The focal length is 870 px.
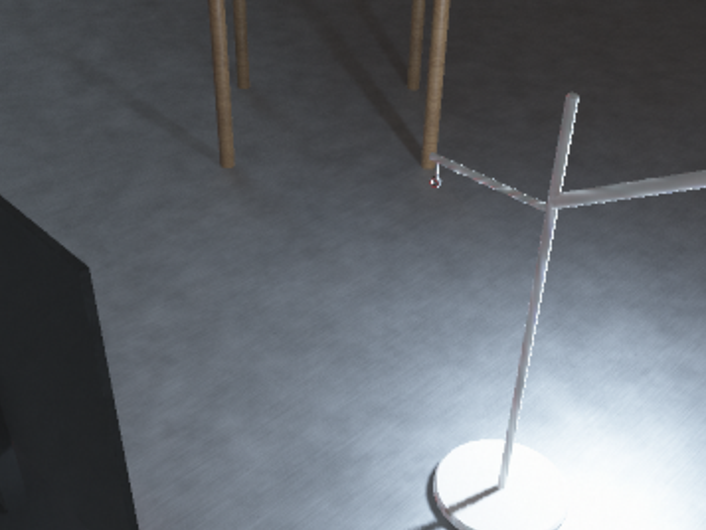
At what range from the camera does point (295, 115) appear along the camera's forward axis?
1.851 meters

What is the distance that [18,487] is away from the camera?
0.933 meters

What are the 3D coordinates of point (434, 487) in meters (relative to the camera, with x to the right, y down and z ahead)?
(0.092, 0.254, 0.987)

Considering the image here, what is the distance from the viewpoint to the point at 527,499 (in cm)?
97.2

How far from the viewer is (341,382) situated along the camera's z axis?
1149 mm

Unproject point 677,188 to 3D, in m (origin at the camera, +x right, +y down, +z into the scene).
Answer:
(0.260, -0.060, 0.717)

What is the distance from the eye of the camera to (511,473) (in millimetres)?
1004

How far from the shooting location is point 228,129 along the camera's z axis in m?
1.607

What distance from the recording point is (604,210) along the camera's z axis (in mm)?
1543

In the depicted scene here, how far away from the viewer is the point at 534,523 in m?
0.944

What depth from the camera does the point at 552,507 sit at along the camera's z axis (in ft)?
3.162

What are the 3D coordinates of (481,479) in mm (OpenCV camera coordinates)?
(147, 247, 995)
